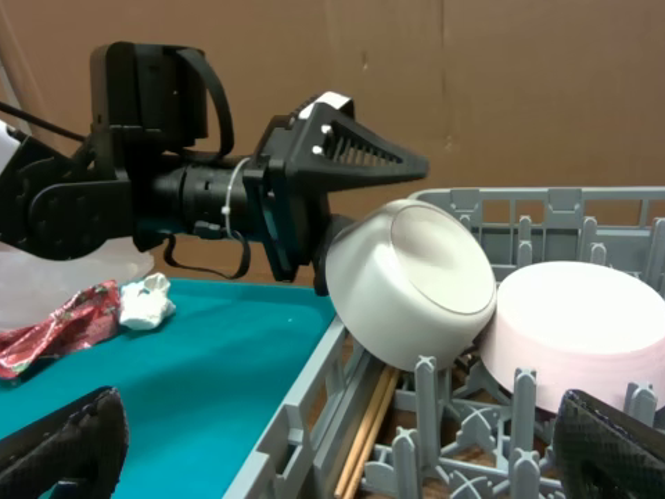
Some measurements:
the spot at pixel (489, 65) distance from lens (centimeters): 51.5
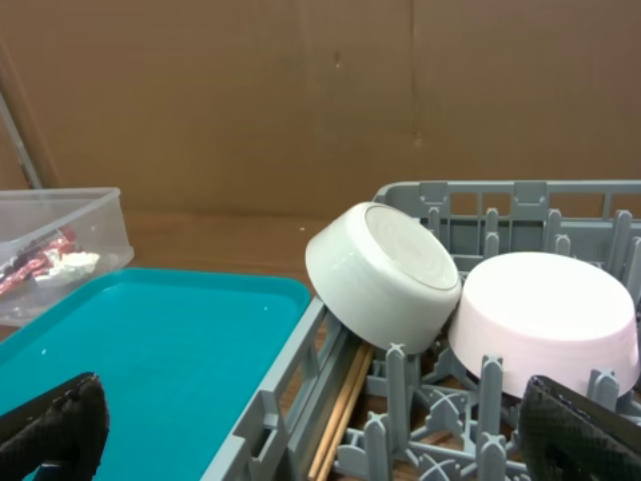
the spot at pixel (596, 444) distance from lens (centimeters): 7.1
